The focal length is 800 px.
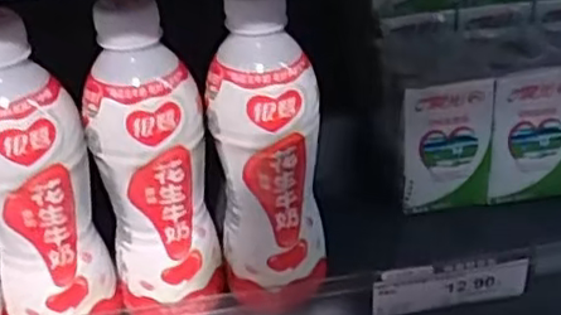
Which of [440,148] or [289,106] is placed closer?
[289,106]

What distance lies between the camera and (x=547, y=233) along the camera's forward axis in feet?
1.95

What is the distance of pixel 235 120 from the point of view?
433 millimetres

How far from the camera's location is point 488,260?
0.49 meters

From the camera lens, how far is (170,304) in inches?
19.11

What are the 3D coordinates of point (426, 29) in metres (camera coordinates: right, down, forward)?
(0.118, -0.103, 0.629)

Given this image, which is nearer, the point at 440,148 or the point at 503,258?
the point at 503,258

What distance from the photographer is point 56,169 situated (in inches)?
16.65

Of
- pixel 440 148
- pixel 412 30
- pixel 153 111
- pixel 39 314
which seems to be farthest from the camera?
pixel 412 30

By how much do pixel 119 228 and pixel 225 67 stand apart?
120 millimetres

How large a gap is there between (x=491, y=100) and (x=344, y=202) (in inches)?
5.23

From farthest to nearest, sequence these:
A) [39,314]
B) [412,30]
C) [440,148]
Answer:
[412,30], [440,148], [39,314]

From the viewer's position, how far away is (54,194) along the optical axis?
0.43 m

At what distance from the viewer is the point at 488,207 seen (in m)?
0.59

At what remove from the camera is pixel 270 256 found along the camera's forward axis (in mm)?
483

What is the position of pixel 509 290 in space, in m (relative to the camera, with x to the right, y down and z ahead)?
(0.149, 0.086, 0.506)

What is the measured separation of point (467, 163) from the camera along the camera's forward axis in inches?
22.27

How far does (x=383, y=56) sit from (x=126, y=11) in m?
0.25

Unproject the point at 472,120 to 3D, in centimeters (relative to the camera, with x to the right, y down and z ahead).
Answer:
(13.5, -2.6, 55.0)

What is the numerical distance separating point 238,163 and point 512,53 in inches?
9.28

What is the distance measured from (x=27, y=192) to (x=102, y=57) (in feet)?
0.26

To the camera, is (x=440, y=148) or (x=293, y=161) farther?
(x=440, y=148)

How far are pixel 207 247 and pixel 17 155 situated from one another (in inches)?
5.07
